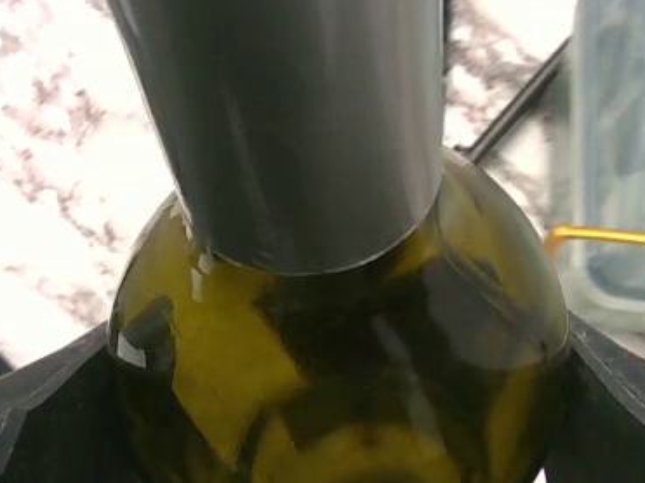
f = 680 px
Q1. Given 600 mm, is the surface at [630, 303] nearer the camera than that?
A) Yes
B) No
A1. A

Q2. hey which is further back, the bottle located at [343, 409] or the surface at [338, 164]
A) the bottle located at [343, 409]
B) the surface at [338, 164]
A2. A

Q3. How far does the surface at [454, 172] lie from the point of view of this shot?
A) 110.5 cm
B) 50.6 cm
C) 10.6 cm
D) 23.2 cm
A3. C

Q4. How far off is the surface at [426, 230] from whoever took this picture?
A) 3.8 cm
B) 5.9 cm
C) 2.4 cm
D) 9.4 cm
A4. D

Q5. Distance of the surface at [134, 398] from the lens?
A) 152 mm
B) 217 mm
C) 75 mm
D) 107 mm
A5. D

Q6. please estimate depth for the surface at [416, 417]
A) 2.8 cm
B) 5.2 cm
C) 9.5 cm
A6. C

